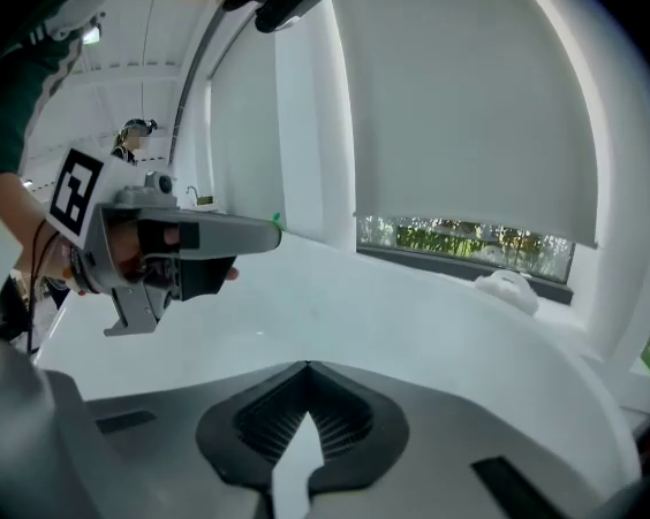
Order the surface at 398,247 and the surface at 305,267 by distance to the camera: which is closest?
Options: the surface at 305,267 | the surface at 398,247
the surface at 305,267
Now find how far the surface at 441,173 is from the surface at 280,280.
Options: 59.5 centimeters | 32.2 centimeters | 17.4 centimeters | 110.0 centimeters
59.5 centimeters
The surface at 397,180 — depth?
Options: 52.3 centimeters | 110.6 centimeters | 233.8 centimeters
52.3 centimeters
Give me the depth of the surface at 441,173.
Options: 152.9 centimeters | 43.1 centimeters | 81.2 centimeters
43.1 centimeters
